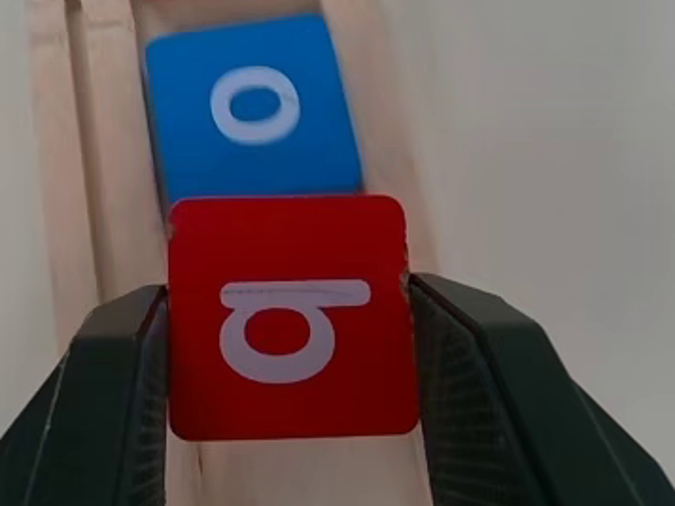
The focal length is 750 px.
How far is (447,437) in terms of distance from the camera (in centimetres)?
8.5

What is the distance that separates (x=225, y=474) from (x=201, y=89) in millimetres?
58

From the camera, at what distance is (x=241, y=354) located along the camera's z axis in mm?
93

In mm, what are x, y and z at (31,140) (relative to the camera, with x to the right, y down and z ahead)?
(-53, -19, 123)

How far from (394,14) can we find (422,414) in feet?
0.244

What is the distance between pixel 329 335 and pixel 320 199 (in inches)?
0.70

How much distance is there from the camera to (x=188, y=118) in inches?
4.43

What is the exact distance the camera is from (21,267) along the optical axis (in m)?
0.118

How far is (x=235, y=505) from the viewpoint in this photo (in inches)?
4.16

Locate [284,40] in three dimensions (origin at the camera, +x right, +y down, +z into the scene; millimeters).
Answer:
(-8, -33, 117)

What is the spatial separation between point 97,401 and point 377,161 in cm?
6.5

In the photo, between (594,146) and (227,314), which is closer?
(227,314)

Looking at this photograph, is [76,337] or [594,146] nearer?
[76,337]

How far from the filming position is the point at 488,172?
12.8 cm

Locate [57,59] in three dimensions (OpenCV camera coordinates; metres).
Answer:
(-0.045, -0.031, 0.115)

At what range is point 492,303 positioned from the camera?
0.089 meters

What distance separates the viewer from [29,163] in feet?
0.400

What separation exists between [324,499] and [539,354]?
0.047 m

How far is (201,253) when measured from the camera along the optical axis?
0.311 ft

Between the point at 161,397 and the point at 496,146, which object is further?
the point at 496,146
